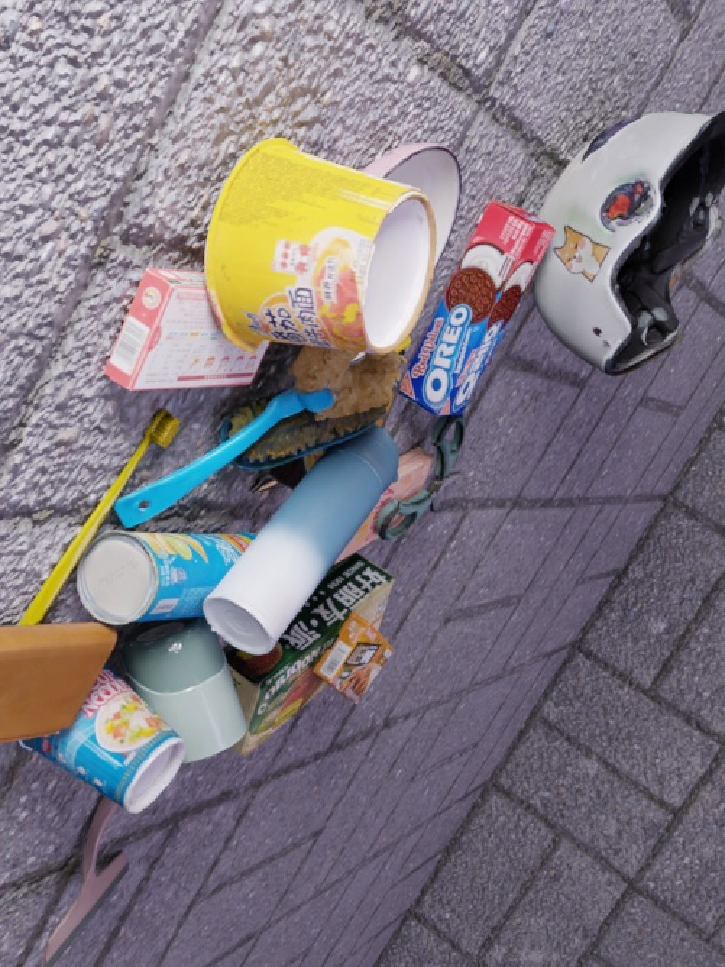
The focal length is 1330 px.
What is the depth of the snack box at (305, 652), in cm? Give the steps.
Edge pixels: (386, 571), (238, 752)
Physical span across the view ≈ 24.8 cm
Span in pixels = sqrt((386 - 238)^2 + (752 - 571)^2) = 234 px
Distance from the camera = focal length * physical span / span in pixels = 1330 * 24.8 / 234 = 141.0 cm
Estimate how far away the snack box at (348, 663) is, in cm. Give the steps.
Edge pixels: (376, 625), (332, 688)
Physical span across the view ≈ 8.2 cm
Span in pixels = sqrt((376 - 332)^2 + (688 - 625)^2) = 77 px
Distance from the camera = focal length * physical span / span in pixels = 1330 * 8.2 / 77 = 141.6 cm
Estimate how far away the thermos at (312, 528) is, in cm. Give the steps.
Edge pixels: (388, 434), (224, 642)
Physical span across the view ≈ 21.3 cm
Span in pixels = sqrt((388 - 224)^2 + (642 - 434)^2) = 265 px
Distance from the camera = focal length * physical span / span in pixels = 1330 * 21.3 / 265 = 106.9 cm
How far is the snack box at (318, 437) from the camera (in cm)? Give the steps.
Edge pixels: (232, 418), (389, 410)
Physical span across the view ≈ 13.9 cm
Span in pixels = sqrt((389 - 232)^2 + (418 - 410)^2) = 157 px
Distance from the camera = focal length * physical span / span in pixels = 1330 * 13.9 / 157 = 117.8 cm
